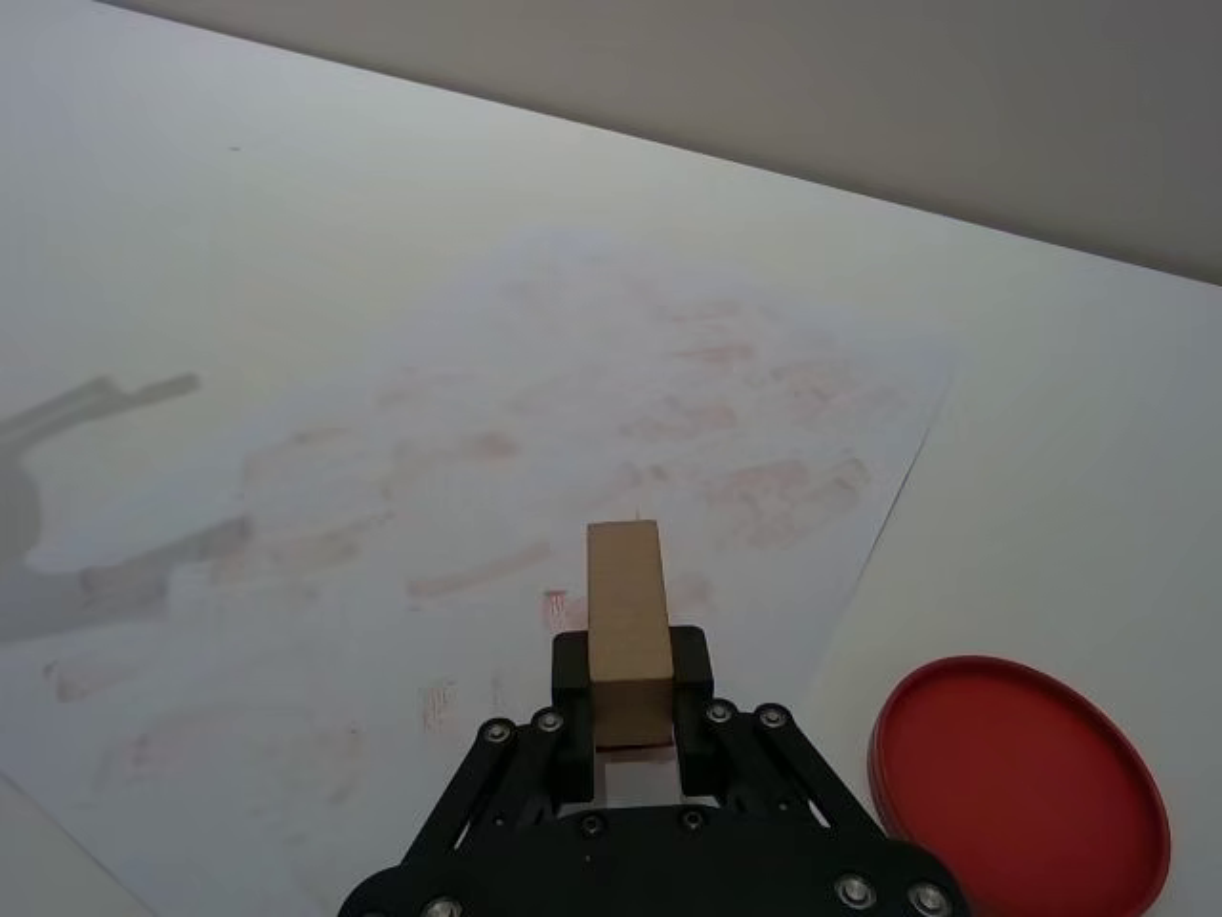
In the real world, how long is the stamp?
approximately 54 mm

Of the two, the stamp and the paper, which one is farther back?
the paper

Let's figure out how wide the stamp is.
approximately 19 mm

